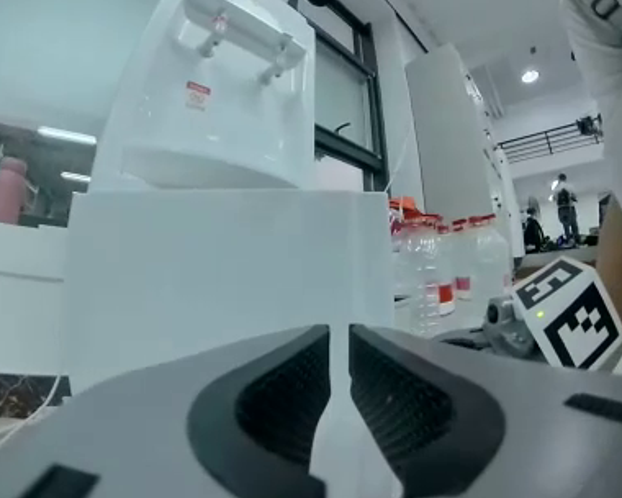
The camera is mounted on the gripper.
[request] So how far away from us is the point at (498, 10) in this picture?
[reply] That's 56.5 in.
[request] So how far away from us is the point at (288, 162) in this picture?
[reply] That's 15.1 in.
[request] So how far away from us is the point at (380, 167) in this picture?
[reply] That's 65.1 in.
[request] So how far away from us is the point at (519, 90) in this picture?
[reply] That's 185.8 in.
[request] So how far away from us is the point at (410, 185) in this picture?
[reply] That's 58.5 in.
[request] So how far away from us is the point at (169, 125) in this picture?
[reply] That's 10.4 in.
